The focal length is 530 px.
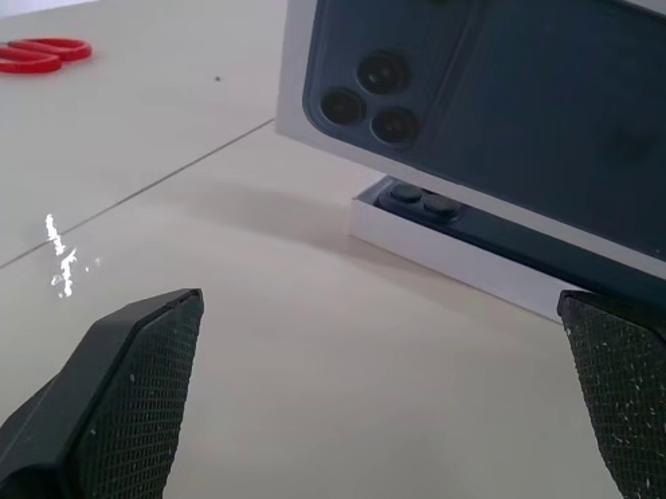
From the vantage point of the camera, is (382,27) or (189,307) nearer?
(189,307)

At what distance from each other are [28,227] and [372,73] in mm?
193

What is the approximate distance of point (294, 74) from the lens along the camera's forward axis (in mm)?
193

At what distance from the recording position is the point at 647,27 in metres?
0.141

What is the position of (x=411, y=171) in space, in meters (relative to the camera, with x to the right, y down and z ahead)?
(0.030, -0.030, 0.200)

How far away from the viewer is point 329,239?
27.0 centimetres

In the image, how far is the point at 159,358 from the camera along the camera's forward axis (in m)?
0.080

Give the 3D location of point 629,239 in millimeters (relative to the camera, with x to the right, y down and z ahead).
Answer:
(103, -4, 183)

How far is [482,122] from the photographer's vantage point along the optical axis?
6.91 inches

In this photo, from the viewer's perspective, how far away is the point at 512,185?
0.614ft

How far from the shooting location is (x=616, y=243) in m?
0.186

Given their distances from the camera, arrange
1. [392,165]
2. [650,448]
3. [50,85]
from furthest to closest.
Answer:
[50,85] → [392,165] → [650,448]

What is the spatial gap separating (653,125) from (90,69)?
1.476 feet

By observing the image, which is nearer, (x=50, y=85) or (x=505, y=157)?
(x=505, y=157)

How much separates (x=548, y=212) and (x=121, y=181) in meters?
0.231

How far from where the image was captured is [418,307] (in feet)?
0.760

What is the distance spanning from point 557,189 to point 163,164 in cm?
23.2
